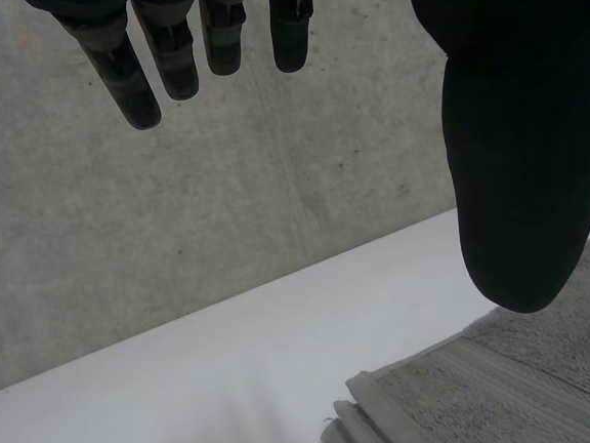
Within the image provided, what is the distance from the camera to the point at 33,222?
1.877 feet

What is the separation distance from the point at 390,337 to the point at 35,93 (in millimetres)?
562

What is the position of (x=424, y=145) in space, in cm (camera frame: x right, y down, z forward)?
(25.0, -14.7, 76.8)

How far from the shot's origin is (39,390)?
1.755 ft

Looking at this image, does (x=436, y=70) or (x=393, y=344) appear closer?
(x=393, y=344)

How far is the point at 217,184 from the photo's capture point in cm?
64.9

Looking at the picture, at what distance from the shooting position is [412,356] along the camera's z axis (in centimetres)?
35.4

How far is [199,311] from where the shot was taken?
2.148 feet

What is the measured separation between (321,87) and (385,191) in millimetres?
221

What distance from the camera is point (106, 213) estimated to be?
0.60m

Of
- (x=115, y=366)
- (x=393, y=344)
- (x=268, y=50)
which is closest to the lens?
(x=393, y=344)

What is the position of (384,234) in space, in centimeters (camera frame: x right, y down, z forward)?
(16.9, 2.4, 75.6)

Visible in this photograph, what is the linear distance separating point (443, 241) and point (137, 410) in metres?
0.48

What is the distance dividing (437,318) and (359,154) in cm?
38.2

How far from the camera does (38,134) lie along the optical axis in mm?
564

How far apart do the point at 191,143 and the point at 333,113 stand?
9.79 inches

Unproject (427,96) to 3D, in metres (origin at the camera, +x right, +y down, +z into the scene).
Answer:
(0.253, -0.238, 0.760)

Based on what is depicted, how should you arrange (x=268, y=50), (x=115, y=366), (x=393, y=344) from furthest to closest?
1. (x=268, y=50)
2. (x=115, y=366)
3. (x=393, y=344)

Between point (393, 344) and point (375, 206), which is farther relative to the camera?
point (375, 206)

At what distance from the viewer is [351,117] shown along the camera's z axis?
2.342 feet

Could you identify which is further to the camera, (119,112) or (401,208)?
(401,208)

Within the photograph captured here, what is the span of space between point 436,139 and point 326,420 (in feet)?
2.00

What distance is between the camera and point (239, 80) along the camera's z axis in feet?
2.12
